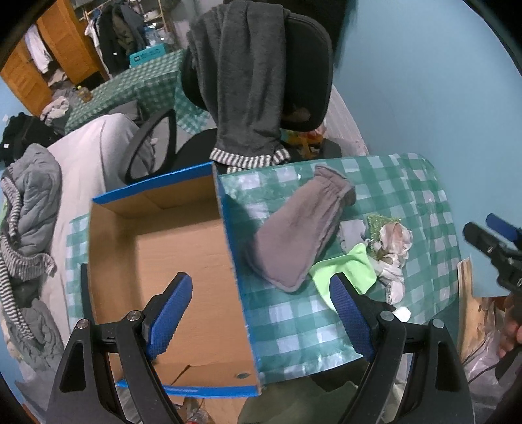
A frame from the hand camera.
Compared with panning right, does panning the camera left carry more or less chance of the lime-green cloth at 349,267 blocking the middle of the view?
less
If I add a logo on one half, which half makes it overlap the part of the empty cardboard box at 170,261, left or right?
left
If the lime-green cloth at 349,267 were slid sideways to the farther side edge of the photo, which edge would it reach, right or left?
left
